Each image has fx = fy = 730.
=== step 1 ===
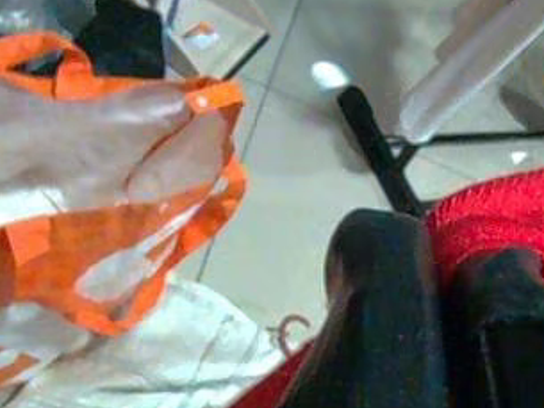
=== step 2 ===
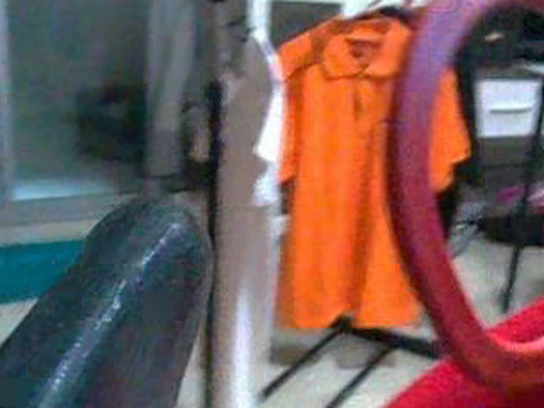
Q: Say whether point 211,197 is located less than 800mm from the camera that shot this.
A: nope
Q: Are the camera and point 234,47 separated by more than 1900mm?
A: nope
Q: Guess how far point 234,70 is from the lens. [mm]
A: 1095
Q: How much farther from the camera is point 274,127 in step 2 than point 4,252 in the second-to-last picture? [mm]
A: 514
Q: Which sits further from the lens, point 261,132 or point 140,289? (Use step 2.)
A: point 261,132
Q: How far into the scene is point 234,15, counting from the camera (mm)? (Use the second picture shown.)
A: 1048
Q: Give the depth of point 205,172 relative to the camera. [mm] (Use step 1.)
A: 732
